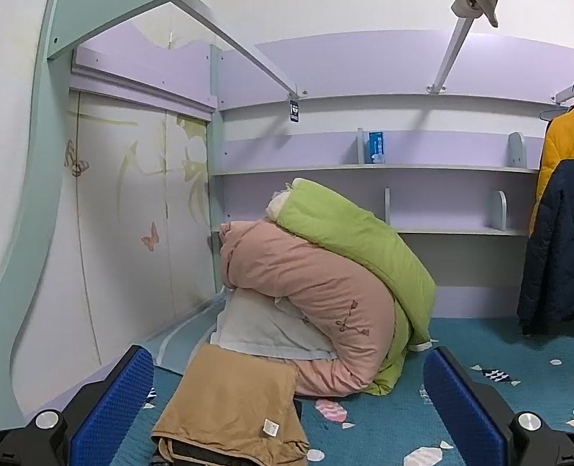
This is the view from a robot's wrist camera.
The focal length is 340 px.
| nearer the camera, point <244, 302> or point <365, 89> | point <244, 302> |
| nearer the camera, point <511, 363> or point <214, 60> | point <511, 363> |
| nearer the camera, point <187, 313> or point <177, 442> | point <177, 442> |
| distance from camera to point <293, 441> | 0.507 meters |
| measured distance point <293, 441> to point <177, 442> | 0.200 meters |
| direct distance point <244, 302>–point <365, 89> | 0.925 meters |
